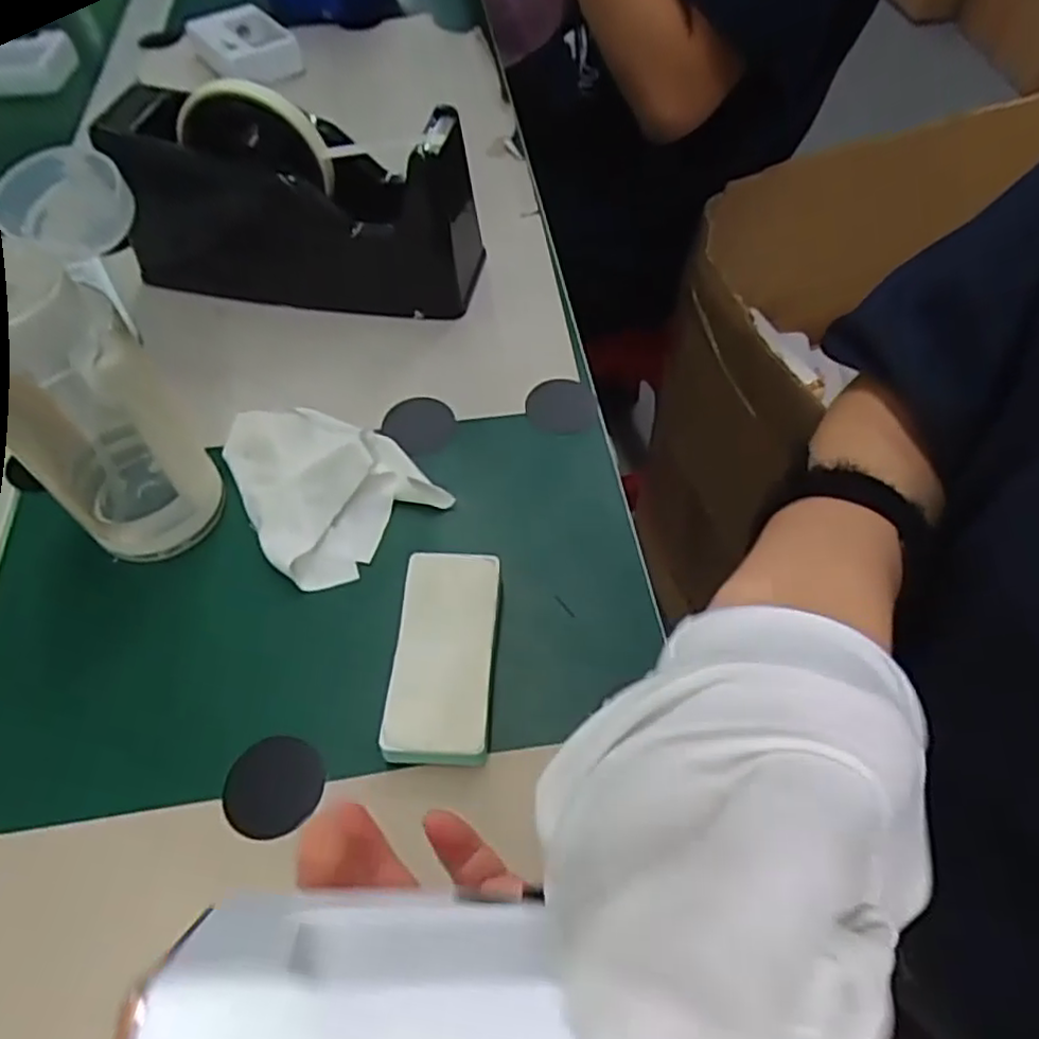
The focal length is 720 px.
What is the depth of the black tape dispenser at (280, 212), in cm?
41.6
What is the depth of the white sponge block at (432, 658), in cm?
29.8
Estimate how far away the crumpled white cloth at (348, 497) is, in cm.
35.3
